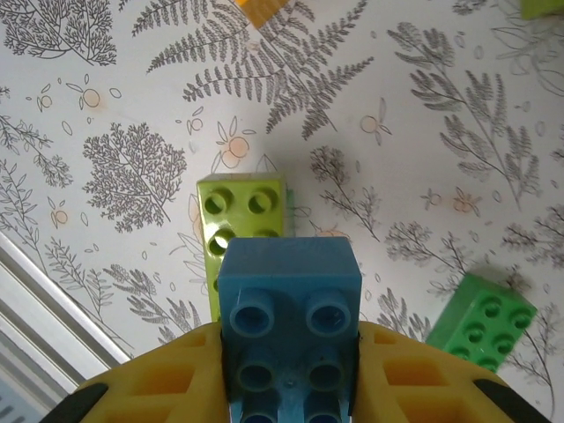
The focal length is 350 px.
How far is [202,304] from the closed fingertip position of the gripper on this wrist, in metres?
0.126

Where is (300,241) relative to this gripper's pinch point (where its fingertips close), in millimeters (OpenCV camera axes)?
(3, -27, 0)

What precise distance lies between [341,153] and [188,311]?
0.130 metres

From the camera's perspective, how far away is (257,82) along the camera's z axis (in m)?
0.170

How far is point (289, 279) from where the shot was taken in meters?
0.077

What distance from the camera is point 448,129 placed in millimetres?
168

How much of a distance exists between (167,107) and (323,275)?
0.456 feet

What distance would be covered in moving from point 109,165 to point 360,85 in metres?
0.140

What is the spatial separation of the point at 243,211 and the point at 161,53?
0.102 metres

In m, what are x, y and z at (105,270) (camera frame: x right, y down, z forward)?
(-0.108, 0.036, 0.207)

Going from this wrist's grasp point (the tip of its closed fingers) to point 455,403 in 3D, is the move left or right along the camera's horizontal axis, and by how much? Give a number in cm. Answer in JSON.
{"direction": "right", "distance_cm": 2.8}

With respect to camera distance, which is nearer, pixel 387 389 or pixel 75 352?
pixel 387 389

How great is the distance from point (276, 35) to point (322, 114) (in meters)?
0.043

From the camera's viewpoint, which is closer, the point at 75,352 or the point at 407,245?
the point at 407,245

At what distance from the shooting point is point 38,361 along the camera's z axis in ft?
0.758

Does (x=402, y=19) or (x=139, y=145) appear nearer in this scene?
(x=402, y=19)

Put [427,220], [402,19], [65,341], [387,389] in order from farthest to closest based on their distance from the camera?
1. [65,341]
2. [427,220]
3. [402,19]
4. [387,389]

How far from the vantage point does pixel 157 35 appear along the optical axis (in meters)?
0.168

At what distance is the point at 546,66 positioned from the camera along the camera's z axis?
0.514ft

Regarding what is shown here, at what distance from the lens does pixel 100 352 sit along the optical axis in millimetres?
224

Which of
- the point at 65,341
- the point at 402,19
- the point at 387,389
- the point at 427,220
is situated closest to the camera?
the point at 387,389

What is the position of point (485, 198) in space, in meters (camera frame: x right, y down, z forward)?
(0.103, -0.006, 0.175)

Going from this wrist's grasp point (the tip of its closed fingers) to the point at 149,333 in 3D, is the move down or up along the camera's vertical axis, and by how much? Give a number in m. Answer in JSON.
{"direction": "down", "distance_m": 0.042}

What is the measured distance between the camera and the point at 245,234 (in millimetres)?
128

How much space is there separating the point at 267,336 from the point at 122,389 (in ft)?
0.104

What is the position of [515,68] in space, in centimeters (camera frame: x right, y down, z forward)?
(10.7, -6.6, 15.8)

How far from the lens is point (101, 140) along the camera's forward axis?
185 millimetres
